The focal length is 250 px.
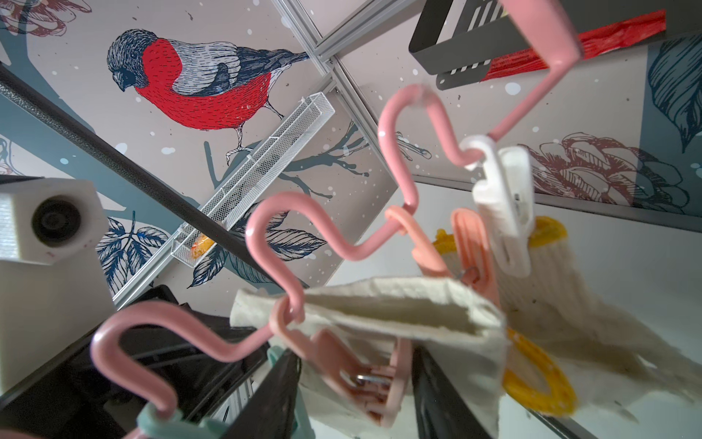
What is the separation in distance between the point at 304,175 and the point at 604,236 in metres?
0.631

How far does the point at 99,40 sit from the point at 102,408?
61.5 centimetres

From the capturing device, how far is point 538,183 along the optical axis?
0.505 meters

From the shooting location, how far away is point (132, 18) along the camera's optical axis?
18.16 inches

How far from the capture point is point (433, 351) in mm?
86

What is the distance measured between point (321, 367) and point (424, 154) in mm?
688

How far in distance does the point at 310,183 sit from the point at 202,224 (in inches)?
18.00

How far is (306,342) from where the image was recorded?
3.42 inches

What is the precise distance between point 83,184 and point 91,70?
53.7 cm

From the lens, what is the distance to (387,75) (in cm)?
58.0

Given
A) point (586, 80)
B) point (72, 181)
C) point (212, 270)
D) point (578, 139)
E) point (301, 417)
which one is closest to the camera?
point (301, 417)

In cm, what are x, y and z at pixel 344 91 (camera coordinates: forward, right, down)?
(67.1, -2.2, -31.9)

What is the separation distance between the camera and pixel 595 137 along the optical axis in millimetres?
385

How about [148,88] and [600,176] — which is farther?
[148,88]

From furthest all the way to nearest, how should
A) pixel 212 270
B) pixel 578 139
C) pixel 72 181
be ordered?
pixel 212 270, pixel 578 139, pixel 72 181

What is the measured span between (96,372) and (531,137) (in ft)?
1.967

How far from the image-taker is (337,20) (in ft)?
1.755

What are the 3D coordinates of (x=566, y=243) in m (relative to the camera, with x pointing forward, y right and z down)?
(0.112, 0.098, 0.011)

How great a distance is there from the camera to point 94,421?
0.111 metres

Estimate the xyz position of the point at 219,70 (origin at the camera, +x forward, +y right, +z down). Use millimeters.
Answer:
(546, -295, -305)

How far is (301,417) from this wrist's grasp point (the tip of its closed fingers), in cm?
2.7

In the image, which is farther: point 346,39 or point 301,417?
point 346,39

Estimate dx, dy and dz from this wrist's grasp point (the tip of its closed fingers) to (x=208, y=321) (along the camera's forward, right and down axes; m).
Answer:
(0.032, -0.075, -0.001)

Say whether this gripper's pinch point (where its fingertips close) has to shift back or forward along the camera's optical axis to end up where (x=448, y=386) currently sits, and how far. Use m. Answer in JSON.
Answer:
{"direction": "back", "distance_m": 0.021}

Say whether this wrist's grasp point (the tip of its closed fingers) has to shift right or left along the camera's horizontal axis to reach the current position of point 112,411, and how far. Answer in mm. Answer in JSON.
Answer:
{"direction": "left", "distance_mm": 110}

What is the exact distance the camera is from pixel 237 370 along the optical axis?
12.3cm

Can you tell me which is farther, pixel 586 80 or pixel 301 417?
pixel 586 80
